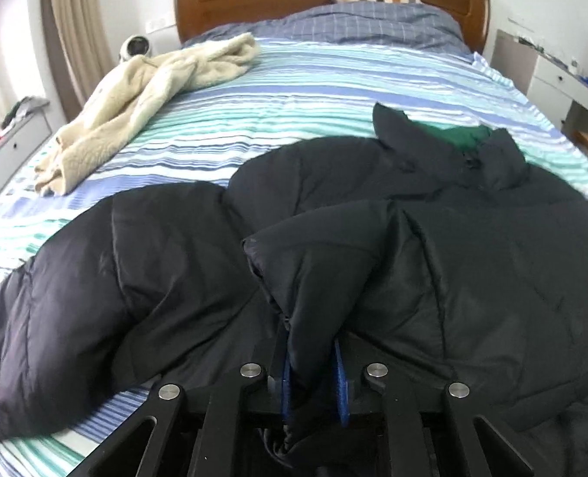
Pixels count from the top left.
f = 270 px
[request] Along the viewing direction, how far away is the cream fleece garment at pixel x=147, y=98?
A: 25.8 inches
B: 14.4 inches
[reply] B: 14.4 inches
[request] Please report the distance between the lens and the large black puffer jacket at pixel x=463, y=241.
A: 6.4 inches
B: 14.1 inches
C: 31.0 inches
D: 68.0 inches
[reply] A: 6.4 inches
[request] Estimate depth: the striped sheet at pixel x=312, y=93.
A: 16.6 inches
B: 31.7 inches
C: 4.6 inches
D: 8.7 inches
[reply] A: 16.6 inches
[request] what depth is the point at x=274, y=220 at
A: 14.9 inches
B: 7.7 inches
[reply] B: 7.7 inches
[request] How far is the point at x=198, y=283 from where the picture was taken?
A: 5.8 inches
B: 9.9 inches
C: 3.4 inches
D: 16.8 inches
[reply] A: 5.8 inches
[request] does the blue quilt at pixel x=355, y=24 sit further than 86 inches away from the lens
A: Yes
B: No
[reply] B: No
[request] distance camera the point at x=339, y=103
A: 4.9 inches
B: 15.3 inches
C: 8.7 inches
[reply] B: 15.3 inches
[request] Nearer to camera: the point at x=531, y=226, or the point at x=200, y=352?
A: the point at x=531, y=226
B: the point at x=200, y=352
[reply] B: the point at x=200, y=352
